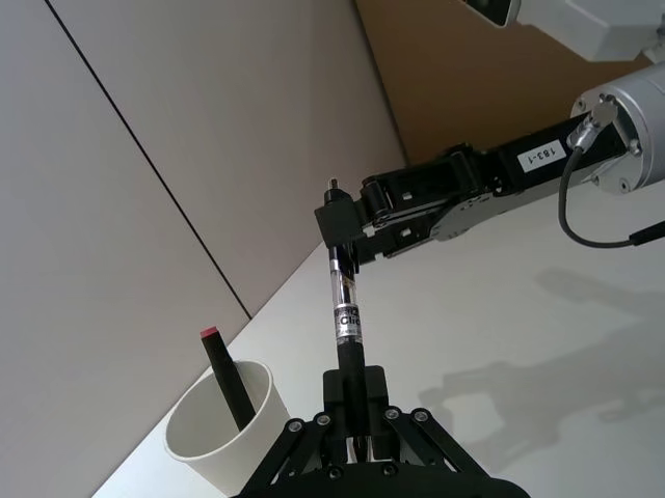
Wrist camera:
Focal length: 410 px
1. What's the distance to the surface at (612, 154) from the camera position? Tell me briefly.
Along the camera's viewing axis, the surface at (612, 154) is 19.1 centimeters out.
2. What's the distance to the surface at (437, 443) from the camera position? Tell me briefly.
Along the camera's viewing axis, the surface at (437, 443) is 13.5 centimeters out.
3. What's the distance to the surface at (144, 250) from the camera position? Tell me briefly.
Along the camera's viewing axis, the surface at (144, 250) is 47.2 centimeters out.
4. What's the distance to the surface at (535, 306) from the camera position? Tell me briefly.
Along the camera's viewing axis, the surface at (535, 306) is 41.0 centimeters out.
5. What's the distance to the surface at (552, 371) from the camera position? Tell me briefly.
Along the camera's viewing axis, the surface at (552, 371) is 33.9 centimeters out.
6. What's the distance to the surface at (546, 145) from the camera position? Tell me briefly.
Along the camera's viewing axis, the surface at (546, 145) is 19.1 centimeters out.
